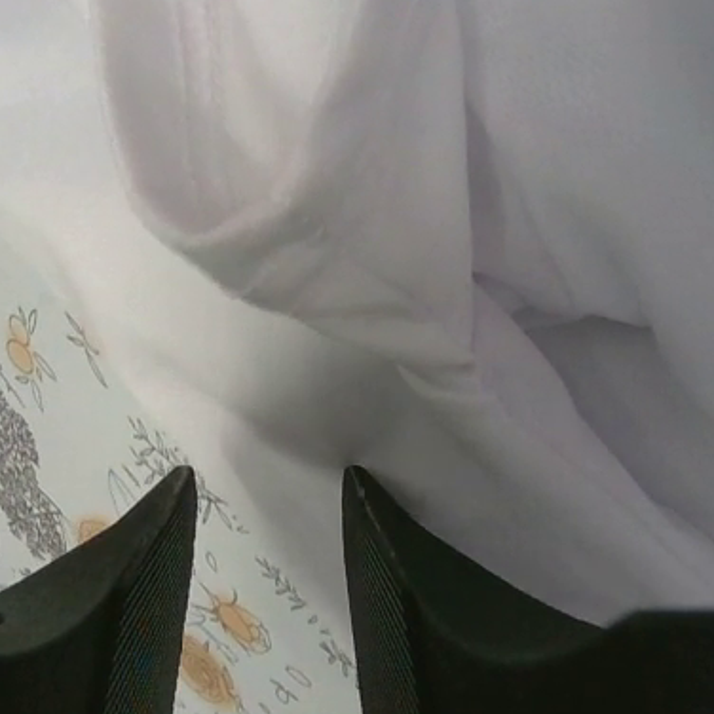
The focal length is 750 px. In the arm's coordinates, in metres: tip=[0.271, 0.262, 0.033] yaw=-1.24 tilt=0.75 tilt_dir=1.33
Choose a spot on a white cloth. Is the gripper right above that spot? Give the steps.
White cloth: pixel (428, 145)
Where the gripper would land: (295, 461)
Gap right in the image ≈ 0.032 m
Gap up in the image ≈ 0.069 m
Image right, in the arm's axes = (cos(yaw), sin(yaw)) = (cos(-1.24), sin(-1.24)) = (0.325, -0.946)
Image up, in the arm's axes = (-sin(yaw), cos(yaw)) = (0.946, 0.325)
Move = gap right × image right + gap up × image up = 0.032 × (0.325, -0.946) + 0.069 × (0.946, 0.325) = (0.076, -0.008) m
Target = tip + move = (0.271, 0.262) + (0.076, -0.008) = (0.347, 0.254) m
Distance to move = √(0.076² + (-0.008)²) = 0.076 m
Lined up (within 0.02 m)? 0.076 ≥ 0.02, so no
